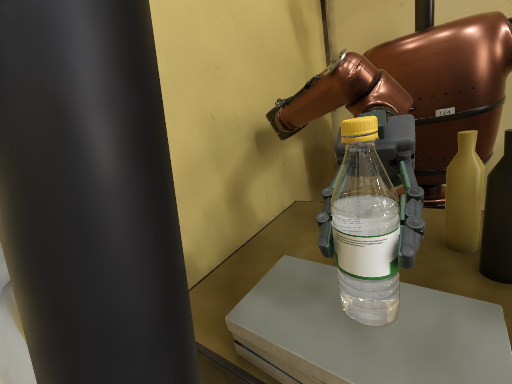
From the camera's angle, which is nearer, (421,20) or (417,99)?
(417,99)

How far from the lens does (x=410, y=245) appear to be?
0.220 meters

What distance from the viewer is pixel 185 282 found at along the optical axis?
0.213 feet

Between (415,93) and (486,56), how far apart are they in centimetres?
16.9

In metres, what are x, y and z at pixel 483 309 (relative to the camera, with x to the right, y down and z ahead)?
(0.266, 0.137, 0.282)

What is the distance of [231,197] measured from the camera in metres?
0.731

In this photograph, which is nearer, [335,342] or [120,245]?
[120,245]

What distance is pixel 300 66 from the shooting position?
1067 mm

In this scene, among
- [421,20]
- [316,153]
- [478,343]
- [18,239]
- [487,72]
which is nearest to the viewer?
[18,239]

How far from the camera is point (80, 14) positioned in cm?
4.2

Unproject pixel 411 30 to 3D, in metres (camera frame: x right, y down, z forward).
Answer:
(0.686, -0.712, 1.065)

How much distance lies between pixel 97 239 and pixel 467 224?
616mm

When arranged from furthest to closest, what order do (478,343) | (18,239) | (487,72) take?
(487,72)
(478,343)
(18,239)

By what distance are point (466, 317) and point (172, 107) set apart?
621 millimetres

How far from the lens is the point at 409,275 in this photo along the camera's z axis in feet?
1.510

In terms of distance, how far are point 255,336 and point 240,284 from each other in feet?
0.720

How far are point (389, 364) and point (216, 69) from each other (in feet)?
2.327

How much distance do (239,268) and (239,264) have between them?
17 millimetres

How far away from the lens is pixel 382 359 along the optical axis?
0.251m

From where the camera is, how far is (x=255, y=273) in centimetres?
55.7

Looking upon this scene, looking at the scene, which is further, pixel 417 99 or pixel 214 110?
pixel 417 99

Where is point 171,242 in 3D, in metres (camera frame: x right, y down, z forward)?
(-0.021, 0.012, 0.060)

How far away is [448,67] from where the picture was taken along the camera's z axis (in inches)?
25.63
